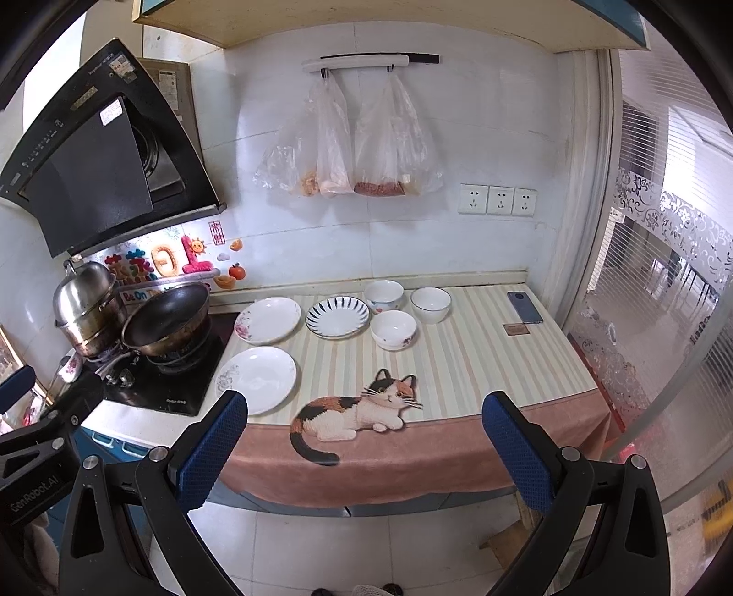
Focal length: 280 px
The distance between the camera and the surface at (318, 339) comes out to 75 cm.
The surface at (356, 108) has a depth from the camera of 57 cm.
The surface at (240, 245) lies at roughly 81 cm from the camera.
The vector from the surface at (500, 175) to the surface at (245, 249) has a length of 79 cm.
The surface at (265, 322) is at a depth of 82 cm.
